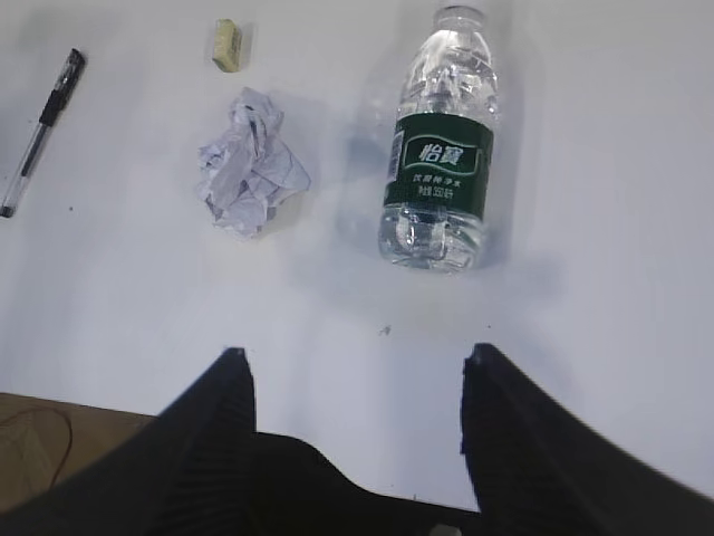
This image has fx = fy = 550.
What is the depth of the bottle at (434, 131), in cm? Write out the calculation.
Real size: about 5.7 cm
Endpoints: (396, 126), (492, 140)
Size in the image = sqrt((492 - 396)^2 + (140 - 126)^2) = 97 px
Depth = focal length * real size / size in the image = 550 * 5.7 / 97 = 32.3 cm
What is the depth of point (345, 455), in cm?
34.7
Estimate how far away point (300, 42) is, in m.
0.415
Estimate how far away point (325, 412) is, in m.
0.356
